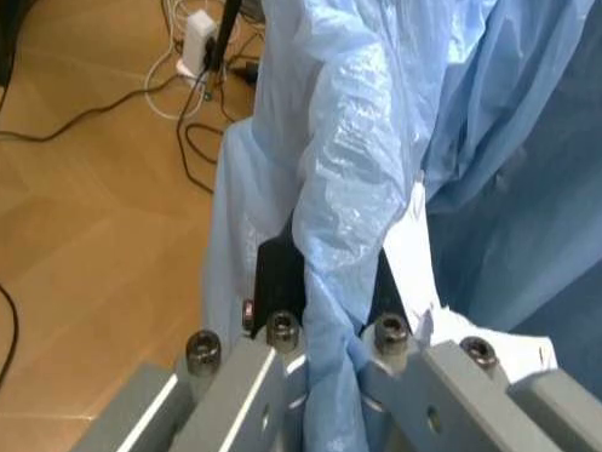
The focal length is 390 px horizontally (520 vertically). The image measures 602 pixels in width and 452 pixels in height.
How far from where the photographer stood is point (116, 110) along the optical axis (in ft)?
3.59

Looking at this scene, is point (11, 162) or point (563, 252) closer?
point (563, 252)

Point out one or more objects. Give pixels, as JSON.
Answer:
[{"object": "blue bag", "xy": [339, 337]}]

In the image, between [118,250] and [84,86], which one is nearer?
[118,250]

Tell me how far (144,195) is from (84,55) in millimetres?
433

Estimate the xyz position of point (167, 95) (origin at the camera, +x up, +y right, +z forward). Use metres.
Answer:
(0.303, -0.412, 1.192)

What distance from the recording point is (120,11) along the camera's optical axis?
128.5cm

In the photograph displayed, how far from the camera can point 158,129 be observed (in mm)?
1117

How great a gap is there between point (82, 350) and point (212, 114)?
653 mm

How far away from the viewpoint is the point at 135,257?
918 mm

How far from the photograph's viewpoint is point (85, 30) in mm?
1192

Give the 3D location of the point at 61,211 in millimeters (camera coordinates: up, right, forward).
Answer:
(26, -572, 902)

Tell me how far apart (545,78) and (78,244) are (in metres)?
0.95

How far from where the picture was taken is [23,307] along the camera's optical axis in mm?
781

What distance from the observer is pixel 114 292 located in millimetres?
863

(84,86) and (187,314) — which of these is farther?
(84,86)

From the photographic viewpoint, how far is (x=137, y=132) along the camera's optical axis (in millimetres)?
1085

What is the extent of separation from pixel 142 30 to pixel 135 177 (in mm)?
478
